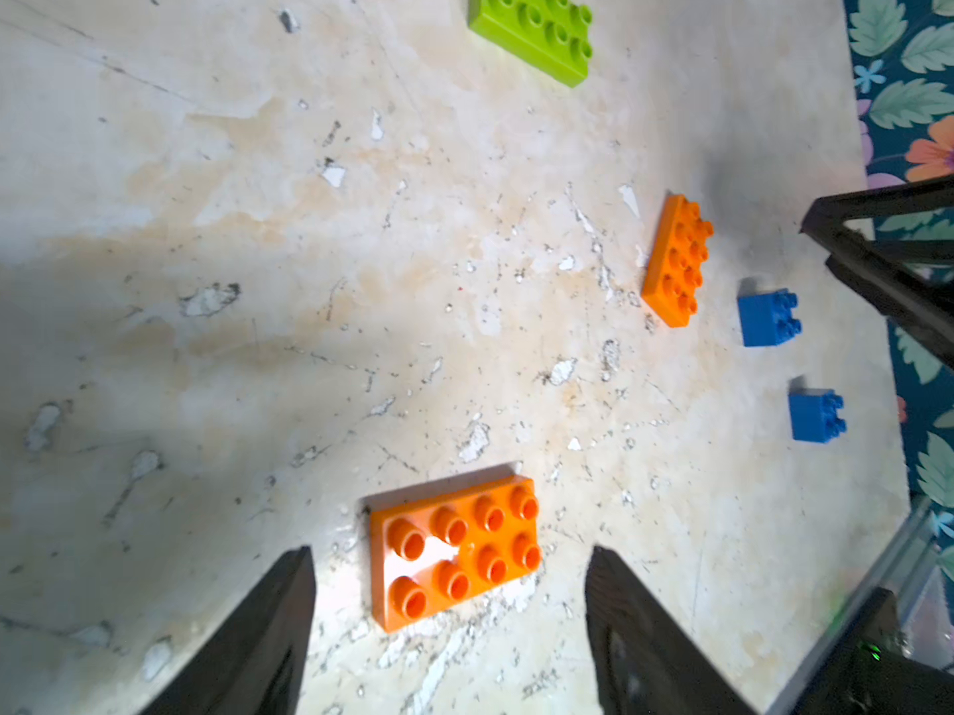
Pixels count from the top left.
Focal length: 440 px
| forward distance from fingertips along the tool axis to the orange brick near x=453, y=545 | 1.3 in |
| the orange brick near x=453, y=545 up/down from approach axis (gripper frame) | Down 1.4 in |
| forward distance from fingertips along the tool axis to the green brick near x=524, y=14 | 6.1 in |
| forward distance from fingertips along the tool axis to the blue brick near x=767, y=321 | 7.7 in |
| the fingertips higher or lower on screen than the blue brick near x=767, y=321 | Lower |
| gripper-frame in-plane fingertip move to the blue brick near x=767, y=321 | Right 8.1 in, down 1.7 in |
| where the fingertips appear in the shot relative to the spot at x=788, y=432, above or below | Below |
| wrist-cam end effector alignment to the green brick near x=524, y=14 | Right 1.1 in, up 4.4 in |
